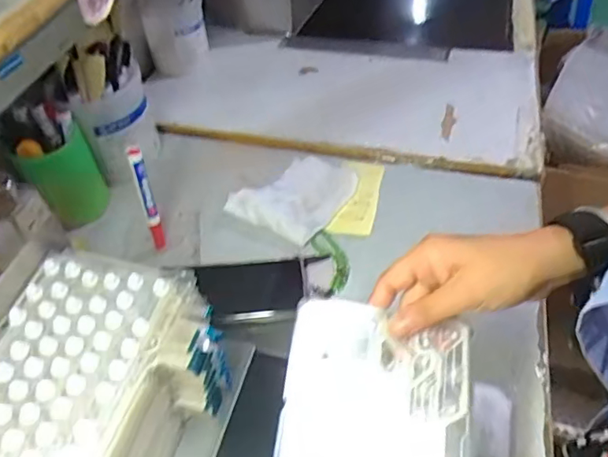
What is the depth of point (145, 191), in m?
0.596
